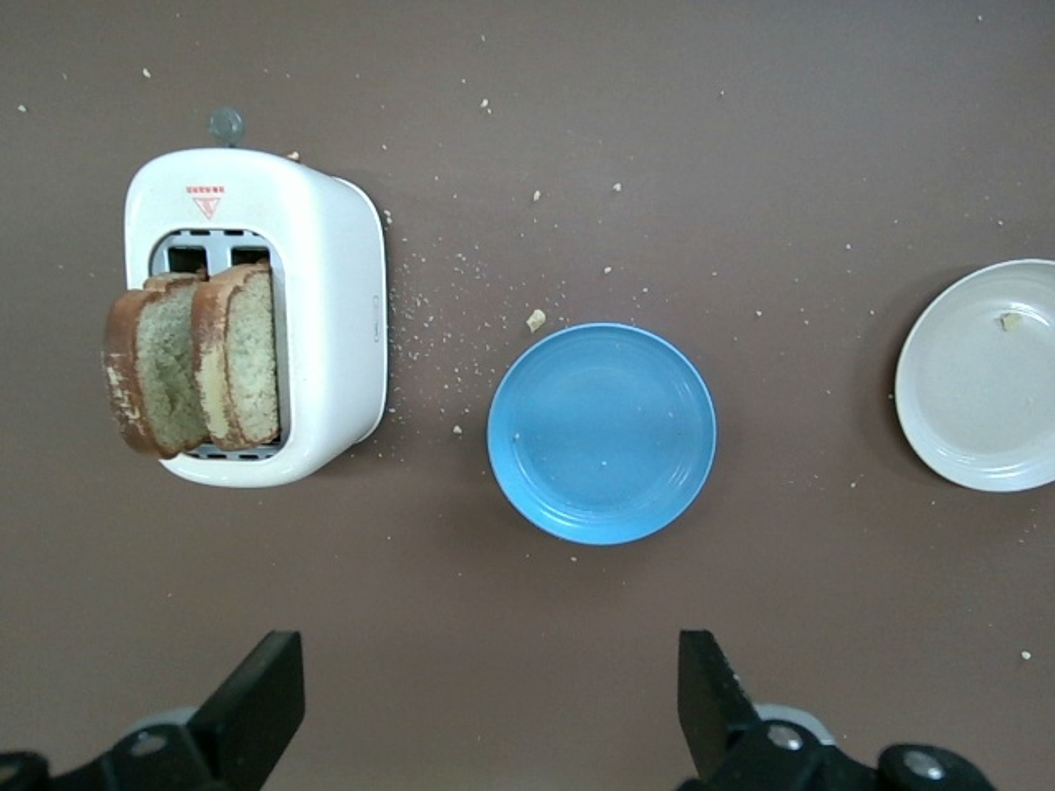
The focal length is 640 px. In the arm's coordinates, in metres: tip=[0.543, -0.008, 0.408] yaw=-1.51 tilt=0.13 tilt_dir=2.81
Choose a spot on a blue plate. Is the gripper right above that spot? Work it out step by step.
Blue plate: pixel (602, 429)
Going straight down, the gripper lands at: (544, 377)
Error right in the image ≈ 0.050 m
Error up in the image ≈ -0.049 m
Image right, in the arm's axes = (cos(yaw), sin(yaw)) = (cos(-1.51), sin(-1.51)) = (0.061, -0.998)
Image up, in the arm's axes = (-sin(yaw), cos(yaw)) = (0.998, 0.061)
Move = error right × image right + error up × image up = 0.050 × (0.061, -0.998) + (-0.049) × (0.998, 0.061) = (-0.046, -0.053) m
Goal = tip + move = (0.543, -0.008) + (-0.046, -0.053) = (0.497, -0.061) m
Length of the move = √((-0.046)² + (-0.053)²) = 0.070 m
Lined up (within 0.02 m)? 0.070 ≥ 0.02, so no
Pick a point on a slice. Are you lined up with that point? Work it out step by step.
Slice: pixel (233, 313)
Going straight down, the gripper lands at: (544, 377)
Error right in the image ≈ -0.165 m
Error up in the image ≈ 0.072 m
Image right, in the arm's axes = (cos(yaw), sin(yaw)) = (cos(-1.51), sin(-1.51)) = (0.061, -0.998)
Image up, in the arm's axes = (-sin(yaw), cos(yaw)) = (0.998, 0.061)
Move = error right × image right + error up × image up = -0.165 × (0.061, -0.998) + 0.072 × (0.998, 0.061) = (0.062, 0.169) m
Goal = tip + move = (0.543, -0.008) + (0.062, 0.169) = (0.605, 0.161) m
Length of the move = √(0.062² + 0.169²) = 0.180 m
Lined up (within 0.02 m)? 0.180 ≥ 0.02, so no
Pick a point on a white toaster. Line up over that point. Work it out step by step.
White toaster: pixel (210, 210)
Going straight down, the gripper lands at: (544, 377)
Error right in the image ≈ -0.201 m
Error up in the image ≈ 0.132 m
Image right, in the arm's axes = (cos(yaw), sin(yaw)) = (cos(-1.51), sin(-1.51)) = (0.061, -0.998)
Image up, in the arm's axes = (-sin(yaw), cos(yaw)) = (0.998, 0.061)
Move = error right × image right + error up × image up = -0.201 × (0.061, -0.998) + 0.132 × (0.998, 0.061) = (0.119, 0.209) m
Goal = tip + move = (0.543, -0.008) + (0.119, 0.209) = (0.662, 0.201) m
Length of the move = √(0.119² + 0.209²) = 0.241 m
Already lined up (within 0.02 m)? 0.241 ≥ 0.02, so no
